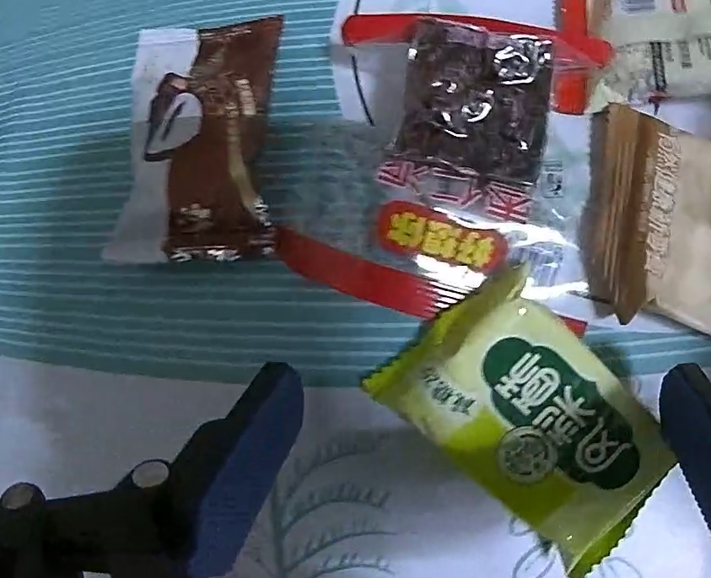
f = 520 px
[request] Of the point at (409, 519) and the point at (661, 437), which sits deeper in the scene? Answer in a sentence.
[reply] Comparing the point at (409, 519) with the point at (661, 437), the object at greater depth is the point at (409, 519).
[request] Along the viewing direction, how far away is the point at (514, 302)? Measure in cm. A rough figure will do. Answer in a sentence.
[reply] In camera coordinates, the point at (514, 302) has a depth of 11 cm.
[request] Estimate how far the point at (134, 232) lies from the point at (484, 389) in the physical scene. Measure in cm. A rough figure will do. Answer in a sentence.
[reply] The segment joining the point at (484, 389) and the point at (134, 232) has a length of 10 cm.
[request] Could you work out the distance between the point at (409, 519) and the point at (62, 138)? Measure in cm. A rough figure will do. Answer in a sentence.
[reply] The Euclidean distance from the point at (409, 519) to the point at (62, 138) measures 17 cm.
